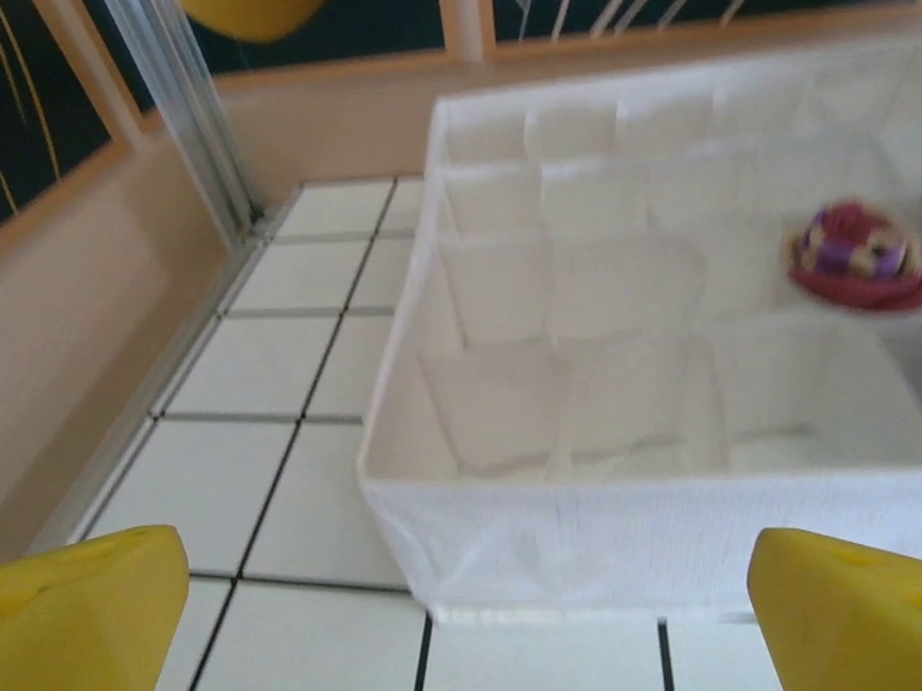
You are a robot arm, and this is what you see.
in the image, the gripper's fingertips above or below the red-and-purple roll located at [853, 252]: below
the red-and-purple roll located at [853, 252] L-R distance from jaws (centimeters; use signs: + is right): +16.1
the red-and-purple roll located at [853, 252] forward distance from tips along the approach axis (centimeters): 15.9
